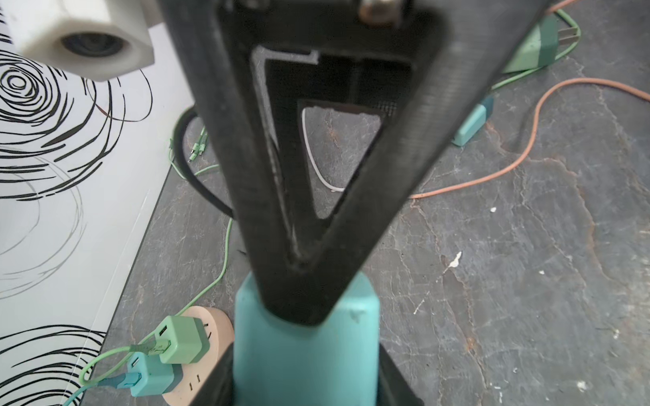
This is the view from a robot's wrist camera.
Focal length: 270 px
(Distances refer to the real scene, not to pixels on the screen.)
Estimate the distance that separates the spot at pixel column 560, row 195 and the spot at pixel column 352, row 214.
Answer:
26.3 cm.
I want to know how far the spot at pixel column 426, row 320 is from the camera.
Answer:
24.3 cm.
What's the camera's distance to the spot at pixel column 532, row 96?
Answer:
27.8 cm.
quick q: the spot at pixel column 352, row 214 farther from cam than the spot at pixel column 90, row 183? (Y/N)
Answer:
N.
